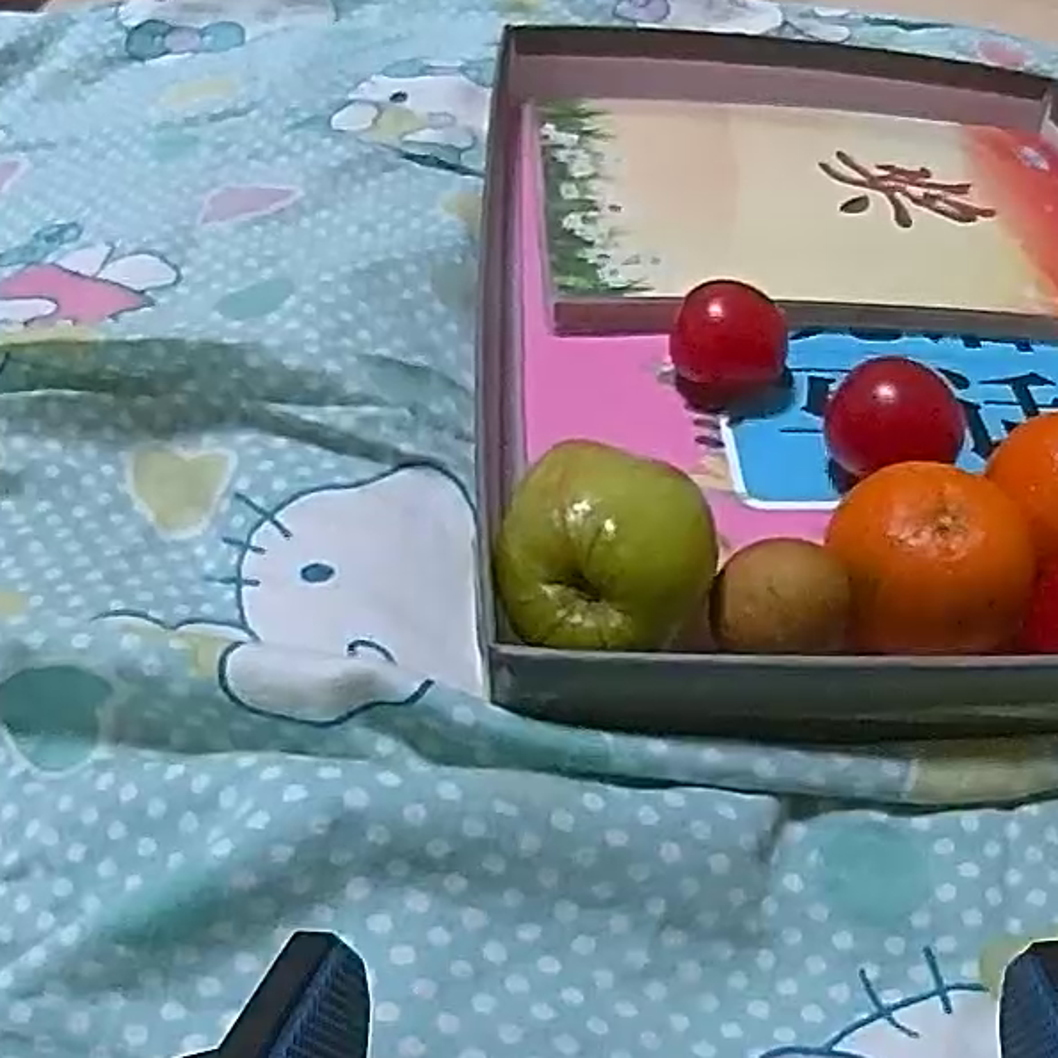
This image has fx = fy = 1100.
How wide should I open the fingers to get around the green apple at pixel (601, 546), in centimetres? About 3.8 centimetres, judging by the image.
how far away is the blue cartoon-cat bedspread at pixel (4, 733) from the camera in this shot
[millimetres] Maybe 176 millimetres.
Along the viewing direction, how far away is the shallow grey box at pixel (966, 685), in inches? Around 7.4 inches.
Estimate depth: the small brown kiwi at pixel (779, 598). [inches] The camera is 7.7 inches from the small brown kiwi at pixel (779, 598).
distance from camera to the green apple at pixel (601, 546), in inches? I'd estimate 7.0 inches.
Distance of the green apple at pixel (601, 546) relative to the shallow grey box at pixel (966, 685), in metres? I get 0.067 metres.
